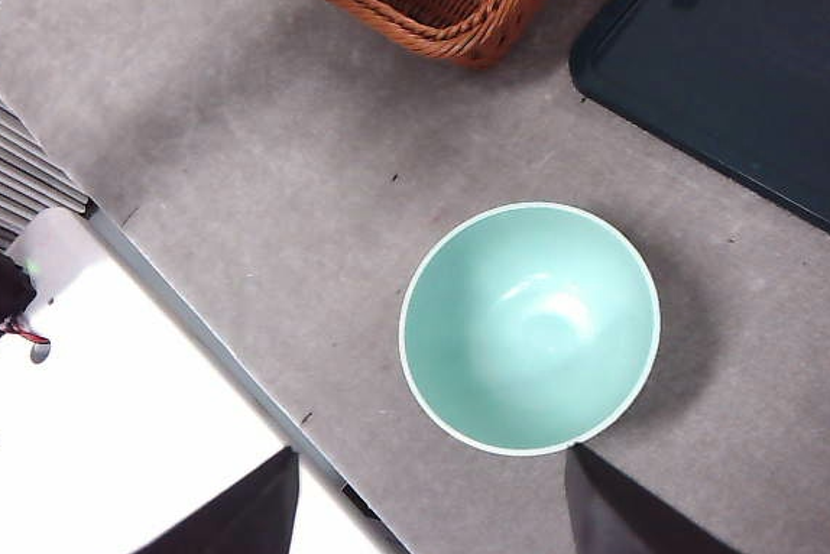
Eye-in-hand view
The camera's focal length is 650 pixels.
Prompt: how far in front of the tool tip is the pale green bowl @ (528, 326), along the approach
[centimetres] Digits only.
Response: 21.9

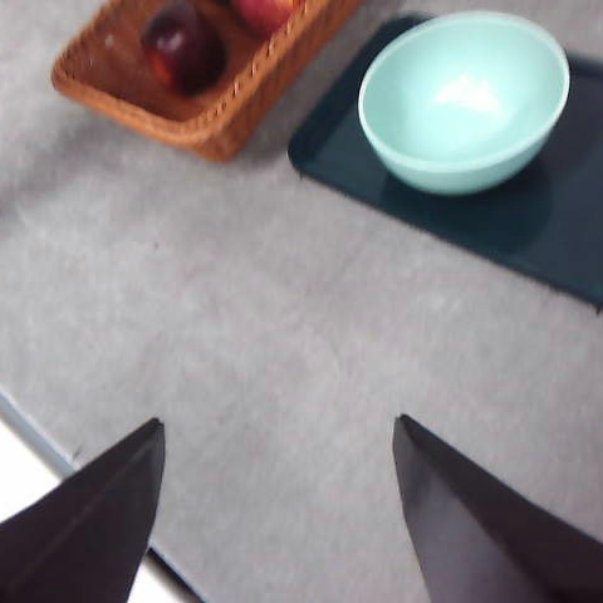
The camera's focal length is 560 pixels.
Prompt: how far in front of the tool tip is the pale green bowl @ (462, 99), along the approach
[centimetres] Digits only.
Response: 31.5

